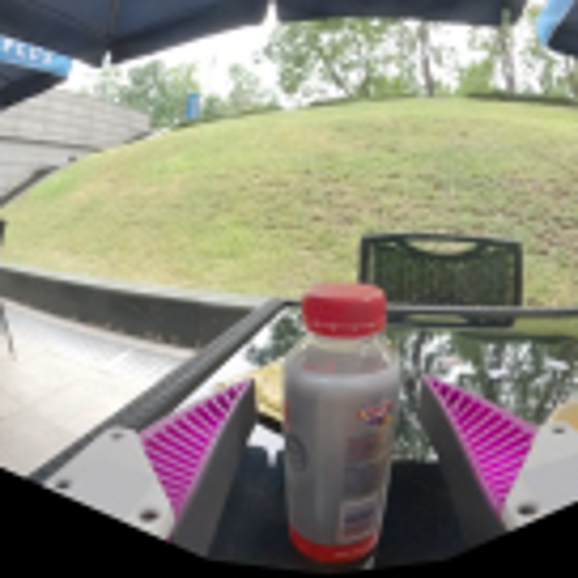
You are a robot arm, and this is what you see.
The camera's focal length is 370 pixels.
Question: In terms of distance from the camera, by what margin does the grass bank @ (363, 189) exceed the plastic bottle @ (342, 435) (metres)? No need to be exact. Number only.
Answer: 3.5

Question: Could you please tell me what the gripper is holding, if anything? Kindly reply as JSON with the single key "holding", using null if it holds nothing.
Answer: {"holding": null}

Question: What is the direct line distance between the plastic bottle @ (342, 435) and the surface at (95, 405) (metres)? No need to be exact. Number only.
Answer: 1.8

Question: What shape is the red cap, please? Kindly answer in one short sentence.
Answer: The red cap is a short, round cylinder.

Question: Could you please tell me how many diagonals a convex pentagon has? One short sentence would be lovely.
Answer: A convex pentagon has five diagonals.

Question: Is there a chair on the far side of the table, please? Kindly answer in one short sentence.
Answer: Yes, there is a dark chair on the far side of the table.

